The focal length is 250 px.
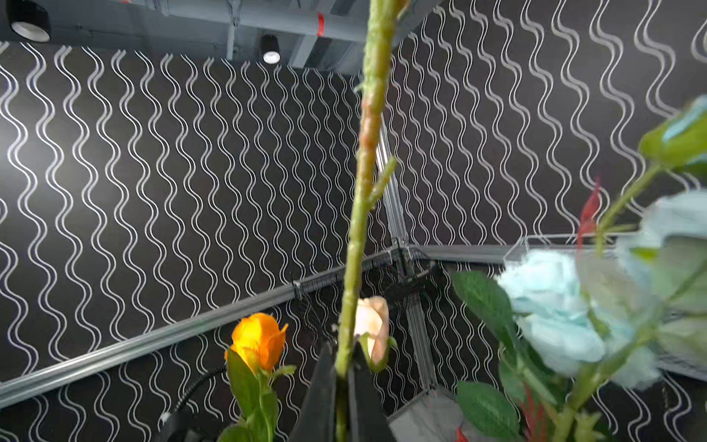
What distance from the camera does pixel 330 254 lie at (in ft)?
2.27

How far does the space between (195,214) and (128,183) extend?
13.0cm

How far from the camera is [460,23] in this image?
0.54 m

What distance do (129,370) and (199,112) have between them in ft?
1.69

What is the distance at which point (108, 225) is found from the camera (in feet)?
1.57

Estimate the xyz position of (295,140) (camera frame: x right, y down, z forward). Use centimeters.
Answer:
(-12.1, -18.7, 66.6)

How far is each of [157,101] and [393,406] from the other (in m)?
0.96

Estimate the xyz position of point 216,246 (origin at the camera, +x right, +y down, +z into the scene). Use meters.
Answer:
(-0.281, 0.067, 0.561)

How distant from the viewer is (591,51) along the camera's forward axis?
37.9cm

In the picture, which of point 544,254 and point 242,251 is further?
point 242,251

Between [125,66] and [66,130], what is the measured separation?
0.16 metres

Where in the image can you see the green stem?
(359, 229)

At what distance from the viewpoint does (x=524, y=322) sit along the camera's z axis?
134 mm

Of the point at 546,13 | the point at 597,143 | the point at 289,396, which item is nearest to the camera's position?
the point at 597,143

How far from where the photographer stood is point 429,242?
71.9 cm

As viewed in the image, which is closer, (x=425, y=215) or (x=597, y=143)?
(x=597, y=143)

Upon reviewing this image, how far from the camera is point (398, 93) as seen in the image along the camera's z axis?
28.49 inches

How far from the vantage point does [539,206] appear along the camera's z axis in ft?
1.53
